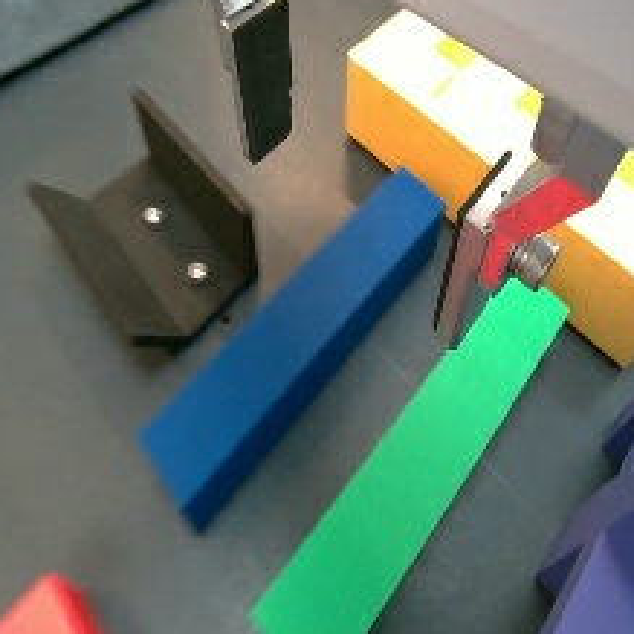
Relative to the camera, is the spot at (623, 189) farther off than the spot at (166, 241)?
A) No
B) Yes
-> A)
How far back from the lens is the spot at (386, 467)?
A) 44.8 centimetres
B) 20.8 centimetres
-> B)
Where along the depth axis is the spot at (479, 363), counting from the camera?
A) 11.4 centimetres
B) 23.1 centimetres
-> B)
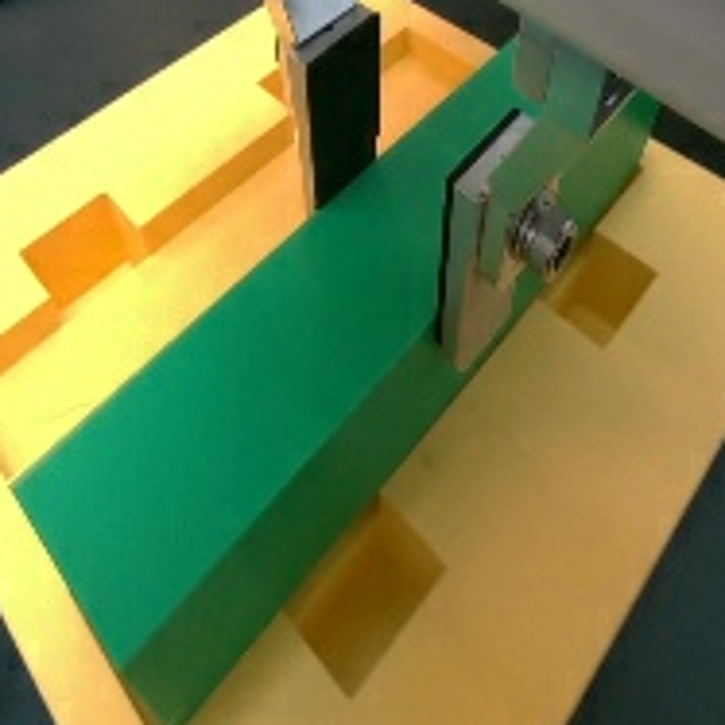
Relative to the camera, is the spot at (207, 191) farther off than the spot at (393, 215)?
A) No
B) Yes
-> B)
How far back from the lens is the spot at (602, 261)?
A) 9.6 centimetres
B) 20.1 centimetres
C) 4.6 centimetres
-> B)
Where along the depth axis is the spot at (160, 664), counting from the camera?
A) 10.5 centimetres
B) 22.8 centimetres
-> A)
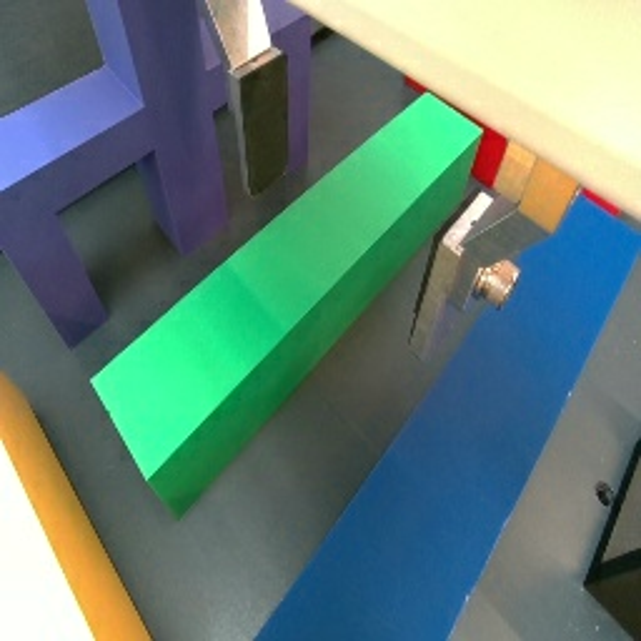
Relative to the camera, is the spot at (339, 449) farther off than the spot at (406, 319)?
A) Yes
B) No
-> B)
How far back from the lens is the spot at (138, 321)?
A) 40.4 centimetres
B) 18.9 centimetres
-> B)
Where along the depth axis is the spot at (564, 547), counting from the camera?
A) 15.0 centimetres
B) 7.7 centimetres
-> A)
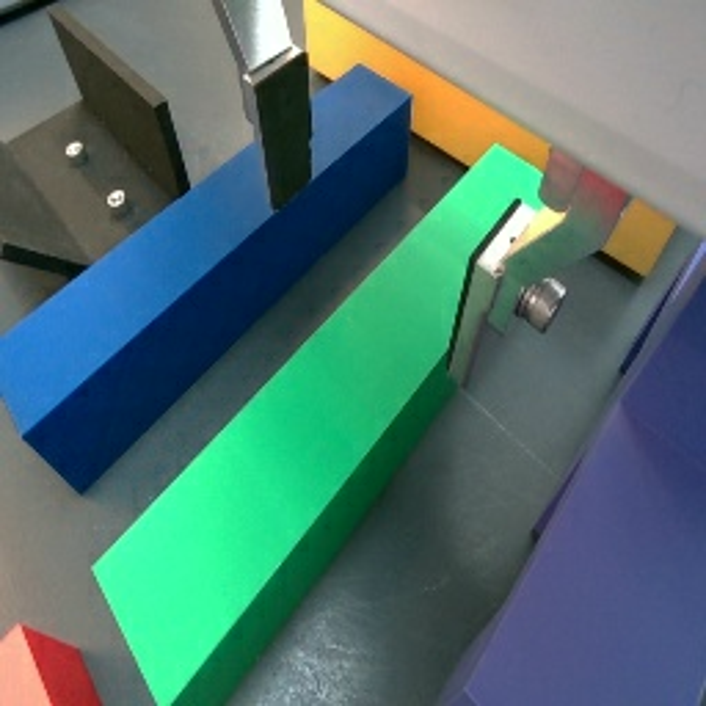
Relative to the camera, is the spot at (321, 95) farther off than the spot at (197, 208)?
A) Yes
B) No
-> A)
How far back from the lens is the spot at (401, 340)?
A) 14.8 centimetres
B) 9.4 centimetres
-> A)
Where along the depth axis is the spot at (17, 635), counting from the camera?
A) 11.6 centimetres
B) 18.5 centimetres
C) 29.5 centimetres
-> A)
